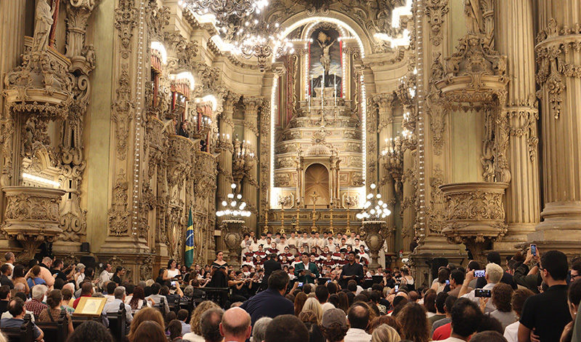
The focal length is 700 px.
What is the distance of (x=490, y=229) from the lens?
13914 millimetres

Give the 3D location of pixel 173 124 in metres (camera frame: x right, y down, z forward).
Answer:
(-4.51, -1.77, 26.75)

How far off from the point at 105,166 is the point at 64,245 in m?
2.56

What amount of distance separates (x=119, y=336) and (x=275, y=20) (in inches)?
1286

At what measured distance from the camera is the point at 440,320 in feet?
23.5

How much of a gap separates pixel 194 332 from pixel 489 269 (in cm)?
342

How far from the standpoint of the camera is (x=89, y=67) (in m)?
20.3

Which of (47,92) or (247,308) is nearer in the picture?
(247,308)

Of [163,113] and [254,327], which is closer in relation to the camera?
[254,327]

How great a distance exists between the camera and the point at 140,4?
21.0 meters

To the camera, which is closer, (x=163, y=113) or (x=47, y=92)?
(x=47, y=92)

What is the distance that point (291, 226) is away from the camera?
37.4 m

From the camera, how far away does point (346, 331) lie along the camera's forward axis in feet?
19.1

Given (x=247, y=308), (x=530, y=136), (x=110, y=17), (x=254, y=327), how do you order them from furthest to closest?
(x=110, y=17) → (x=530, y=136) → (x=247, y=308) → (x=254, y=327)

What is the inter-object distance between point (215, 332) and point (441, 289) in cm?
650

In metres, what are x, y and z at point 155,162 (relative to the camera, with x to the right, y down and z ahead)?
(-4.65, -0.29, 23.89)

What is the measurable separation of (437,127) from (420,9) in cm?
368

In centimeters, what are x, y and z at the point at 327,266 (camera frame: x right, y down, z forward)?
(141, 359, 2616)

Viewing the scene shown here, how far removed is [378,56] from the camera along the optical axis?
121 feet

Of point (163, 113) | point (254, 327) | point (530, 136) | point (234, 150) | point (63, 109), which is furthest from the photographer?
point (234, 150)

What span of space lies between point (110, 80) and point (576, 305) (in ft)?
58.0

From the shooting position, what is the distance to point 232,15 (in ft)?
83.1

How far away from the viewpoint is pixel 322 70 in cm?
4112
